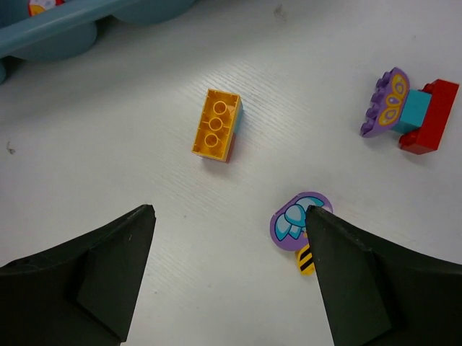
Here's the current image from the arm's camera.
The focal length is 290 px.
- From end to end, how long is the teal brick near (414, 109)?
- 1.6 in
- need width of the teal brick near (414, 109)
- 0.8 in
